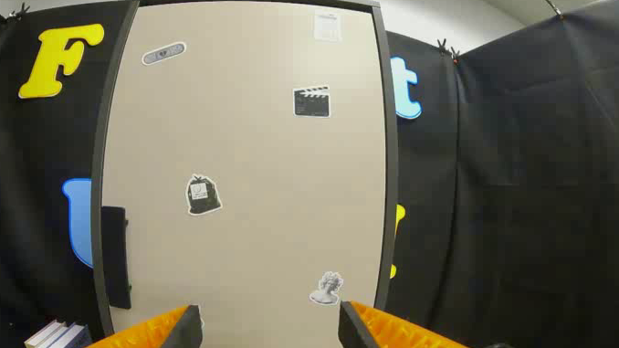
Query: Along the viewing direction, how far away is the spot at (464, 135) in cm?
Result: Close to 108.4 cm.
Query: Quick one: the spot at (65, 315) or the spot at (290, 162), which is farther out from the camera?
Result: The spot at (65, 315) is more distant.
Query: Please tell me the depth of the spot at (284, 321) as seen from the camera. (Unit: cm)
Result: It's about 35.0 cm away.
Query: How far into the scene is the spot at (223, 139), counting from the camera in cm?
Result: Depth: 35.3 cm.
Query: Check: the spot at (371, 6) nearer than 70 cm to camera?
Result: yes
